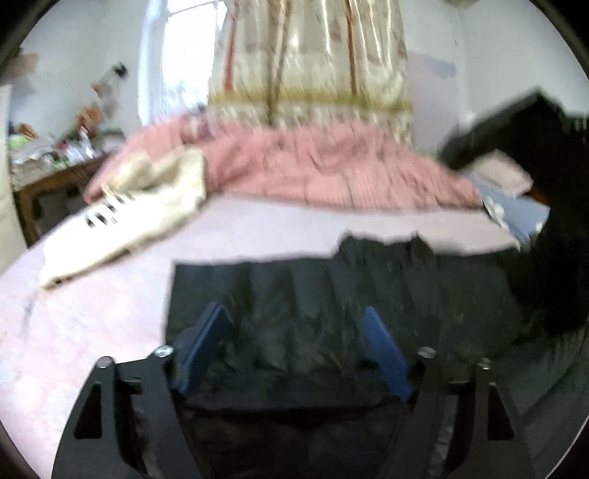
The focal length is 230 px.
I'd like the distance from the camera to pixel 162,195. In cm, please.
Pixel 162,195 sits about 48.4 centimetres away.
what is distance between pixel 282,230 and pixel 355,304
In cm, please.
Around 26.2 centimetres, point to point.
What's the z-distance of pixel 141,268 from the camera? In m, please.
About 0.320 metres.
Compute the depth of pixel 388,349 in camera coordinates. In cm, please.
It's about 7.6 centimetres away.
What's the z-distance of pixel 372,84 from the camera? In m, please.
0.950 metres.
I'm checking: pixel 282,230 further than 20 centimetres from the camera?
Yep
